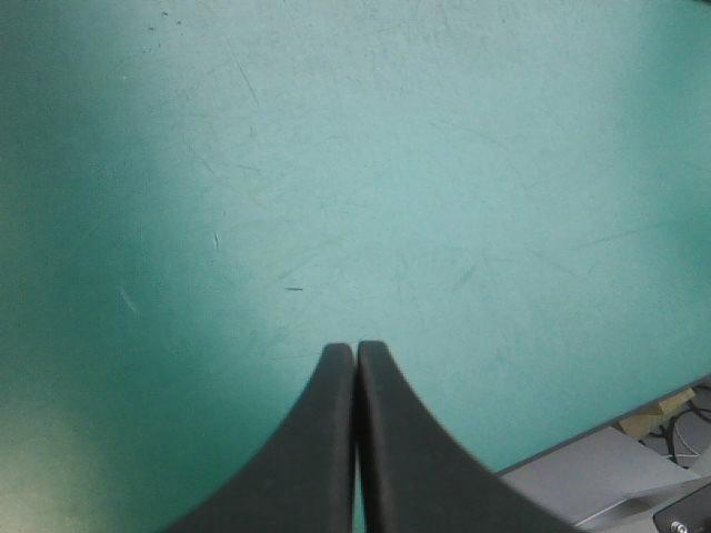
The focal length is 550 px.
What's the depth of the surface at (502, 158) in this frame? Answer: ~35.2 centimetres
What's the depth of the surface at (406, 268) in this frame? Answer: ~32.3 centimetres
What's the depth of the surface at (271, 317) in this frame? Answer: ~30.4 centimetres
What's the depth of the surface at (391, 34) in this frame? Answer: ~36.2 centimetres
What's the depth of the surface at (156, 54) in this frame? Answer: ~33.3 centimetres
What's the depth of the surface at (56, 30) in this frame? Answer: ~32.8 centimetres
